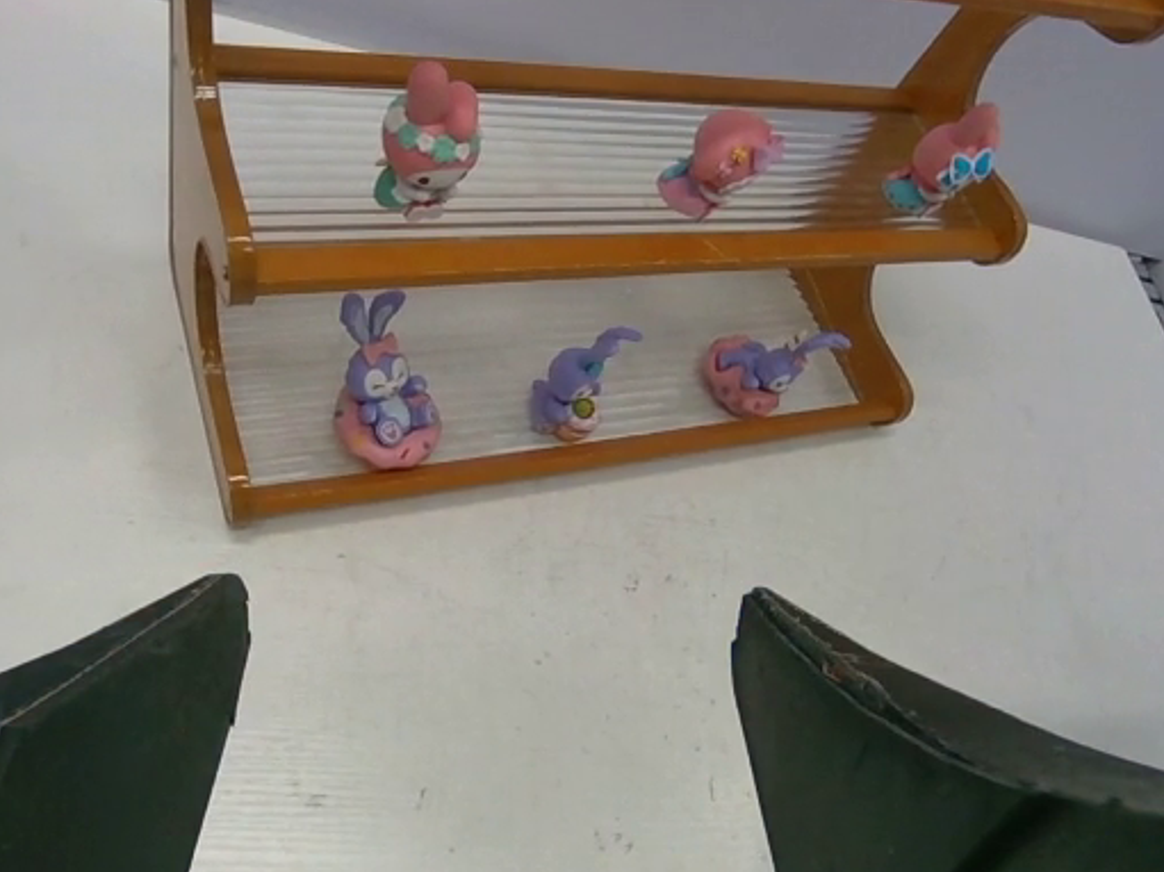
The physical length of the pink toy at pixel <736, 146> comes to roughly 61mm.
Of the two, the purple toy at pixel <563, 399> and the pink toy at pixel <736, 146>, the farther is the purple toy.
The segment joining the top tier at pixel <1137, 5> and the pink toy at pixel <736, 146> has a length of 230mm.
To fit around the pink toy at pixel <736, 146>, the fingers should spread 31mm.
